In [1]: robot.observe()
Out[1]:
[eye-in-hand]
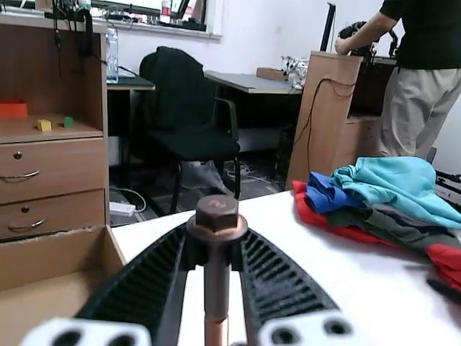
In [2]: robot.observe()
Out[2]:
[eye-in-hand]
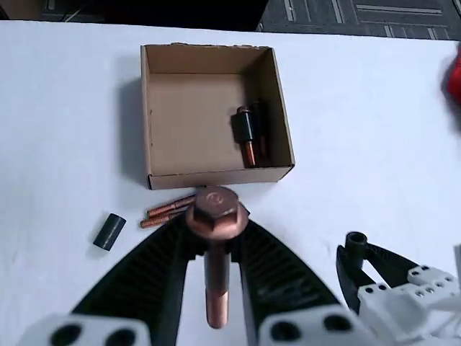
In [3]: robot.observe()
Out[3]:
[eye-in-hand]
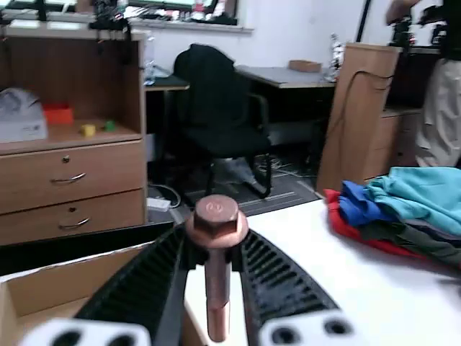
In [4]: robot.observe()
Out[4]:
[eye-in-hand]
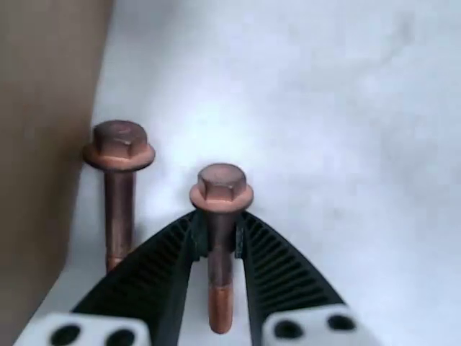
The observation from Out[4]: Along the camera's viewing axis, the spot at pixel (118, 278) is 0.09 meters out.
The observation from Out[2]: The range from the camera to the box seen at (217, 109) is 0.41 meters.
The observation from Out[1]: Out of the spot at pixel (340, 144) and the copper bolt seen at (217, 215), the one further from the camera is the spot at pixel (340, 144).
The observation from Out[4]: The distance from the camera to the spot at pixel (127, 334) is 0.07 meters.
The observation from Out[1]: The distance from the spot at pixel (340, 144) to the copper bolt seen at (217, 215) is 2.02 meters.
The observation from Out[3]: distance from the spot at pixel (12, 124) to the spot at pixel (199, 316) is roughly 1.00 meters
